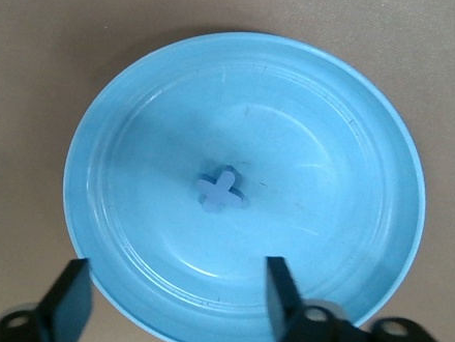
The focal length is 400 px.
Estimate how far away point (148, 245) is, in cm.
25.1
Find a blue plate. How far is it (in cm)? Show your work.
Location: (237, 148)
Edges: (73, 245), (410, 138)
Size in the image = sqrt((410 - 73)^2 + (245 - 138)^2) = 354 px
Actual size ≈ 19.4 cm
Distance = focal length * actual size / size in the image = 400 * 19.4 / 354 = 21.9 cm
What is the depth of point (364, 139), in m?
0.211
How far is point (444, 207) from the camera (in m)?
0.229
